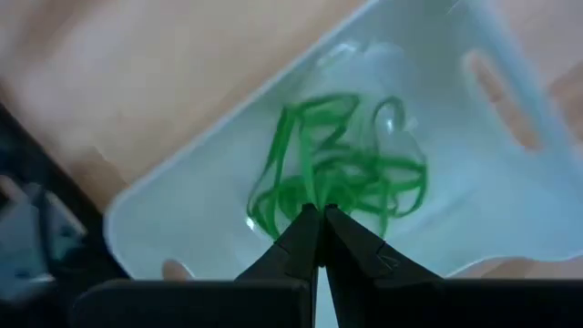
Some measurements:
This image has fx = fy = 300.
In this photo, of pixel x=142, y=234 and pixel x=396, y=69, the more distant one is pixel x=142, y=234.
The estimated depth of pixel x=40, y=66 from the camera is 8.5 inches.
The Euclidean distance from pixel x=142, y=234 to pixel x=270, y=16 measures 7.5 inches.
